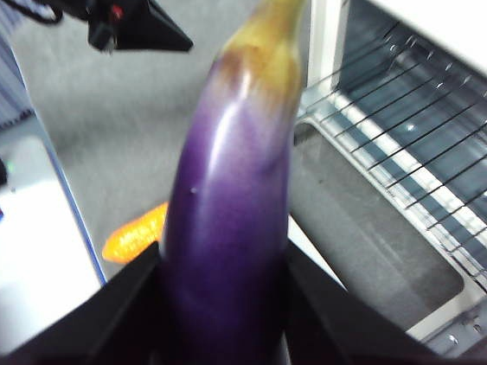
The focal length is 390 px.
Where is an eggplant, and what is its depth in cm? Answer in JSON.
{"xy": [232, 202], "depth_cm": 8.6}
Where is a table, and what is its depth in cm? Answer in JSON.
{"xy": [133, 117], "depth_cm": 53.8}
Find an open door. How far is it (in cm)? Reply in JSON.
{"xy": [366, 238], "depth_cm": 39.8}
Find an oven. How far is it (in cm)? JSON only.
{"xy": [418, 3], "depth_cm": 28.1}
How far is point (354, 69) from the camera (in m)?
0.43
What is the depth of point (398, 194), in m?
0.41
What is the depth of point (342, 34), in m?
0.38
